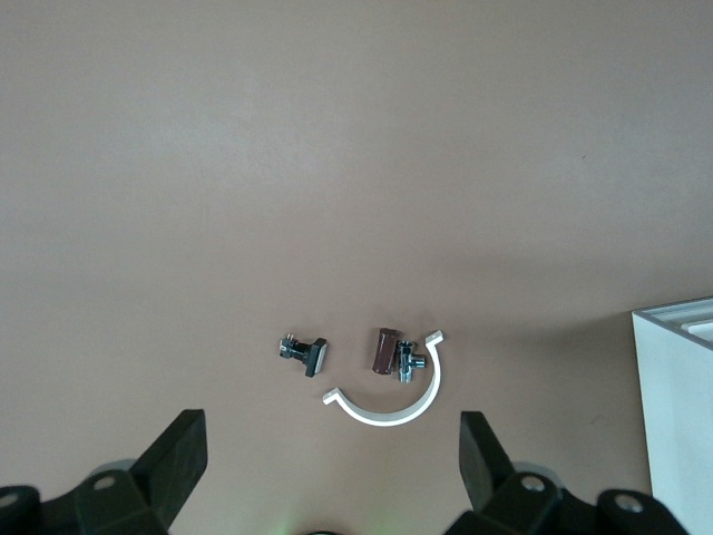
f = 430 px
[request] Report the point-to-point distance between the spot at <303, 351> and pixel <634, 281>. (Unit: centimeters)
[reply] The 3D distance between the spot at <303, 351> and pixel <634, 281> comes to 47.8 cm.
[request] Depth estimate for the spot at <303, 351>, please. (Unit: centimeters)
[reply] The picture puts the spot at <303, 351> at a depth of 62.5 cm.
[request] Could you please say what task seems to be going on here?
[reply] The gripper seems to be positioned to pick up the small items lying on the surface.
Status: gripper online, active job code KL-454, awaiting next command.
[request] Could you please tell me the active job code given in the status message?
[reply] The job code is KL-454.
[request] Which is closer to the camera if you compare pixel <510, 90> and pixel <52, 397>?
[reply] In this photo, of pixel <510, 90> and pixel <52, 397>, the one closer to the camera is pixel <510, 90>.
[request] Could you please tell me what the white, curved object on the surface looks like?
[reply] It looks like a bow-shaped handle, such as one for a drawer or cupboard.
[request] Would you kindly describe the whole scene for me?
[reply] A few small items lie close together on a plain beige surface: a white curved piece, a dark brown piece, and two small black and shiny metal parts. Part of a white box-like object is visible at the right edge. Two black gripper fingers reach in from the bottom of the view.
